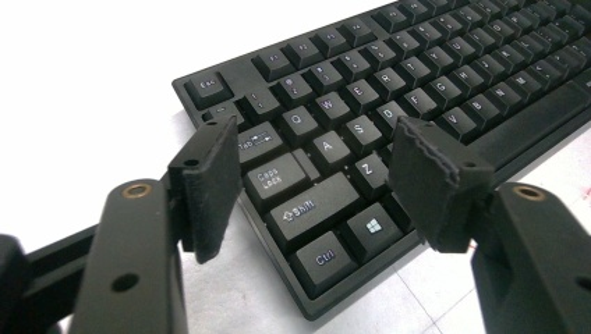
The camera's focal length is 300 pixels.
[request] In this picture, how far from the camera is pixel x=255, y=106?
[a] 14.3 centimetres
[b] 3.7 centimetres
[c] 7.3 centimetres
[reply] a
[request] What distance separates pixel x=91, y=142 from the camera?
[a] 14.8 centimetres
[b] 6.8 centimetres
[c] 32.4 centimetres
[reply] a
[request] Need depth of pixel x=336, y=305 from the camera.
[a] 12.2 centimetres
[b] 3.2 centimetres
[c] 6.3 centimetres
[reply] a
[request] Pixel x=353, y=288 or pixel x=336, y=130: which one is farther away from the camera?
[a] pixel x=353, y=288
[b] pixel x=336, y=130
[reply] b
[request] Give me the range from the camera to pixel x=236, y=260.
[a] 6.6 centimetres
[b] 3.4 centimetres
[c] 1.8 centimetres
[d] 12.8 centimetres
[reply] d
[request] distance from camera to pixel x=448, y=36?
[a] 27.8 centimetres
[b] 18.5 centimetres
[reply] b
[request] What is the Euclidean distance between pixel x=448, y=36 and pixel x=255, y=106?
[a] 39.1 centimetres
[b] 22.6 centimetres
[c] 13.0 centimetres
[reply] c
